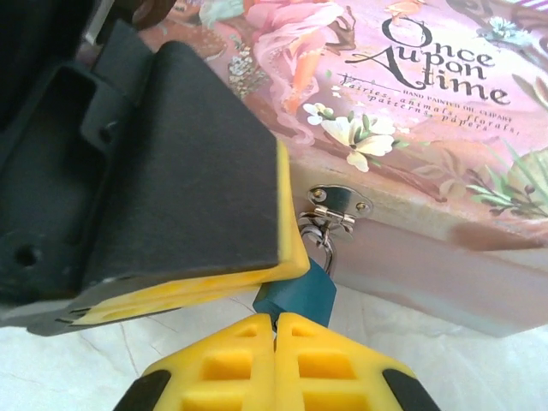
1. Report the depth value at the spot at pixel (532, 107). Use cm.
Its depth is about 14.6 centimeters.
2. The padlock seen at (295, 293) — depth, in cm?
The depth is 9.5 centimeters.
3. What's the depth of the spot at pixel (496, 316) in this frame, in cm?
The depth is 15.7 centimeters.
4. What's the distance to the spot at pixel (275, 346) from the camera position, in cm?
I'd say 7.3 centimeters.
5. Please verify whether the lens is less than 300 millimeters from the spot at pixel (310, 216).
Yes
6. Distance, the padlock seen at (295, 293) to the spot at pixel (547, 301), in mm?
It's about 112 millimeters.
